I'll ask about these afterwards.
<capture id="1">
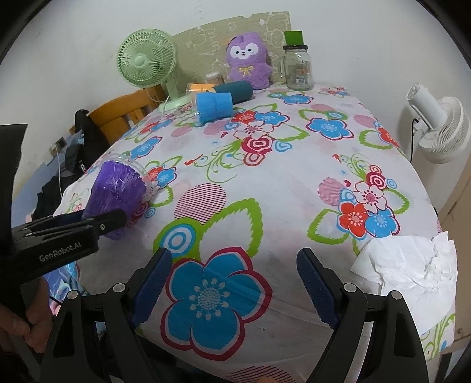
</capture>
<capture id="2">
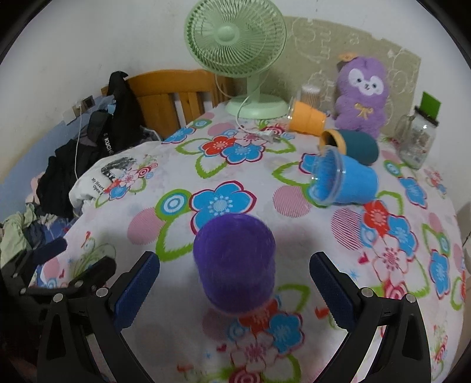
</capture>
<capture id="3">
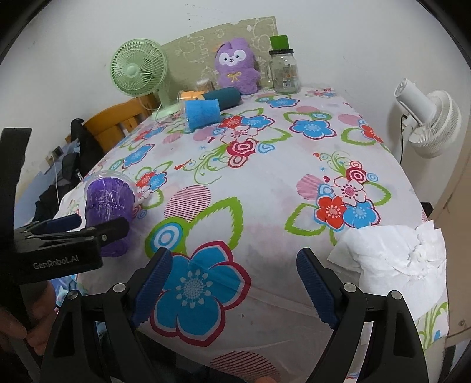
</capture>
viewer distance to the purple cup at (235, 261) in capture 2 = 11cm.
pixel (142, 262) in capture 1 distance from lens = 16cm.
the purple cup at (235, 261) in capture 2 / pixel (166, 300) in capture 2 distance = 11cm.
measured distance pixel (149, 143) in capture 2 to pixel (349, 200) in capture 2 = 68cm.
